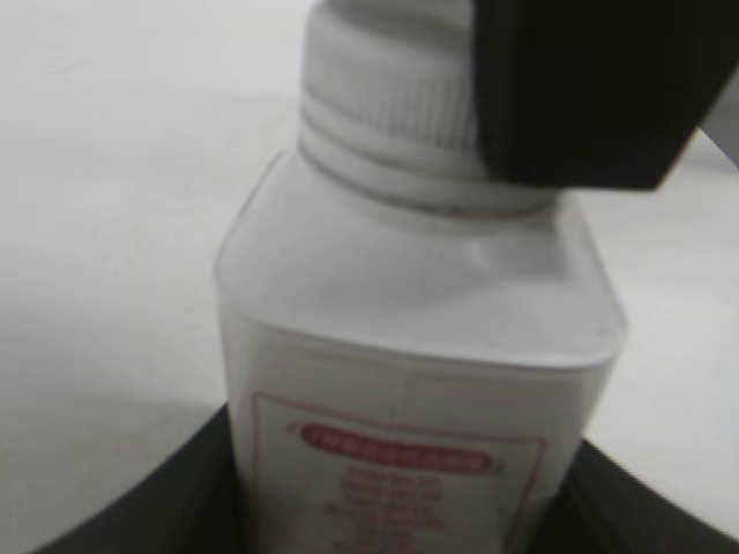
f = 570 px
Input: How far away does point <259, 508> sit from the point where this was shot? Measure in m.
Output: It's about 0.090 metres away.
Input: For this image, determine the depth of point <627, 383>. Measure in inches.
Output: Approximately 7.9 inches.
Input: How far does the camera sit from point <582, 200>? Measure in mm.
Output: 309 millimetres from the camera.
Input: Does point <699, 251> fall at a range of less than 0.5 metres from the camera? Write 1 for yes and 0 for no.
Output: 1
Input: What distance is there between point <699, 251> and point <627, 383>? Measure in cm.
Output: That's roughly 11.6 centimetres.
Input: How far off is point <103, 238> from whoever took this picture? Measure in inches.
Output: 9.3 inches.
